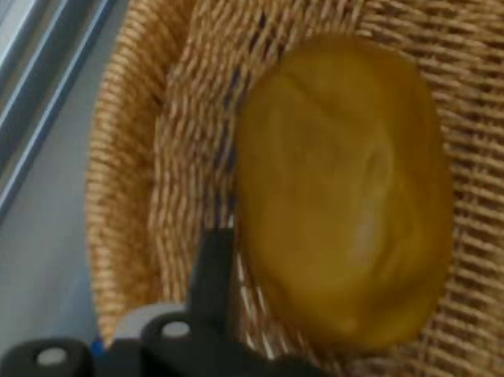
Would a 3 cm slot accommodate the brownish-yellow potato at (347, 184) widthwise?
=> No.
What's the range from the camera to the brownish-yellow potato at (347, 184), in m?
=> 0.246 m.
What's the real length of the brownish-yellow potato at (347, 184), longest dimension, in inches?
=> 3.4 in.
